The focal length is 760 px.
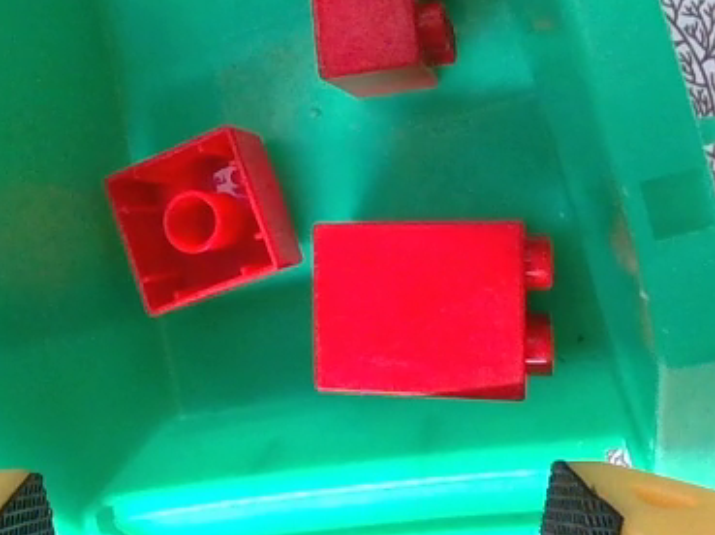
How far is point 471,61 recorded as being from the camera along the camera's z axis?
16.4cm

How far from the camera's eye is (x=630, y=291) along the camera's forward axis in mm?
100

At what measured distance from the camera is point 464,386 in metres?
0.138

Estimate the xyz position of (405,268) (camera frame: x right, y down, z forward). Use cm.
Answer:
(0.9, 0.0, 13.9)

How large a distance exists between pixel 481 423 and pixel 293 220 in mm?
66

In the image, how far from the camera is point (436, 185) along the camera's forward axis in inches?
6.63

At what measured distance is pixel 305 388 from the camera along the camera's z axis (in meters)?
0.177

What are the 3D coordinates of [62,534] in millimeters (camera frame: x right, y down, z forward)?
(-54, 49, 137)

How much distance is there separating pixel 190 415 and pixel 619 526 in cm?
12.2

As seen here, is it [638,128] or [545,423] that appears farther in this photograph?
[545,423]

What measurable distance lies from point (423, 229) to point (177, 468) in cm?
6.8

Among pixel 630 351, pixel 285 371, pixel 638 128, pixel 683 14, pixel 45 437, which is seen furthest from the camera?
pixel 285 371

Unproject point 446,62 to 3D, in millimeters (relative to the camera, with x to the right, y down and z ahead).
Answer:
(18, -42, 154)

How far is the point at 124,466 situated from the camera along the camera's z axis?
15.6 centimetres

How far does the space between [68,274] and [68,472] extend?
3.9 centimetres

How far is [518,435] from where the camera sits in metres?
0.132

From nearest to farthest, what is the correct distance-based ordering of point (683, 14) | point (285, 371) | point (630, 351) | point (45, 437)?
point (630, 351), point (45, 437), point (683, 14), point (285, 371)

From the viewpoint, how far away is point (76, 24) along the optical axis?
16.9 centimetres

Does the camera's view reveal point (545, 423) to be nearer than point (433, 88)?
Yes

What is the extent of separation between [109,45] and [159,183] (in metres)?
0.044

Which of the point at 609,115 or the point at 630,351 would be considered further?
the point at 630,351

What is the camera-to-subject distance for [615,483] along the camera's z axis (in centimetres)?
8.7

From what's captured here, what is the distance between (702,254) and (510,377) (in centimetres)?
5.4
